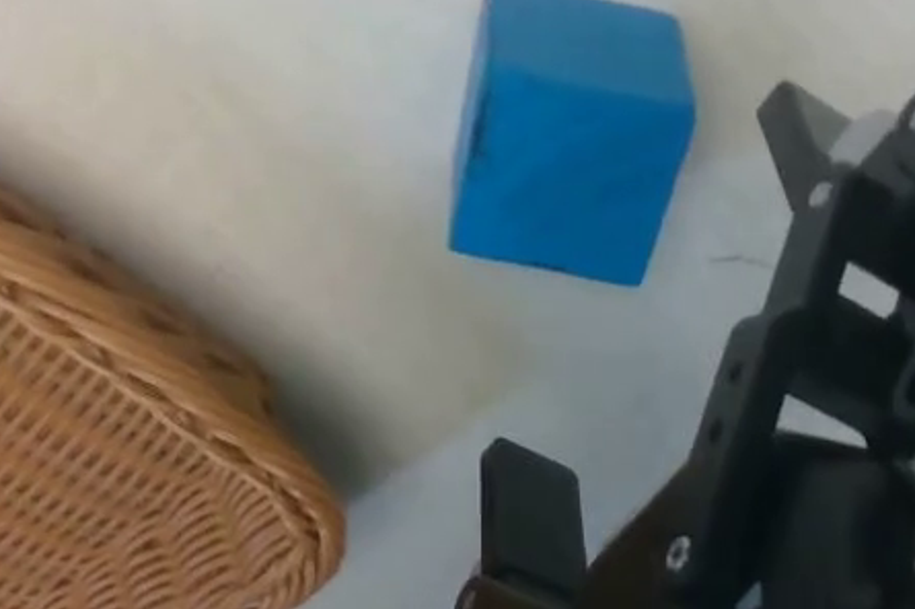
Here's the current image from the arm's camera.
Question: To bring the wicker basket located at x=31, y=472 to the middle of the view, should the image content be dragged left or right?
Answer: Right.

Question: If the wicker basket located at x=31, y=472 slid sideways at a constant speed, which way, right or left, would get it out of the photo later?
Answer: Right.

